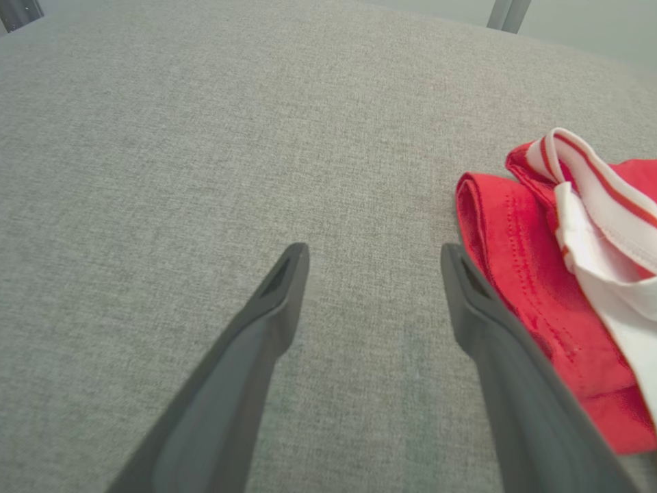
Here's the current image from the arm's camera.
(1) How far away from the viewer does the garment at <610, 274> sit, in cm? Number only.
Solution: 11.5
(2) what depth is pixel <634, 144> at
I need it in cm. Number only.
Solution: 20.0
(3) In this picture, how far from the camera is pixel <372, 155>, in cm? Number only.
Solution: 18.1
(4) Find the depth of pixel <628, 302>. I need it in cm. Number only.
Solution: 11.3
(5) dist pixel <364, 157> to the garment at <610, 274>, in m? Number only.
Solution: 0.125
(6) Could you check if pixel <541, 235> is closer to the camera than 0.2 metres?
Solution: yes
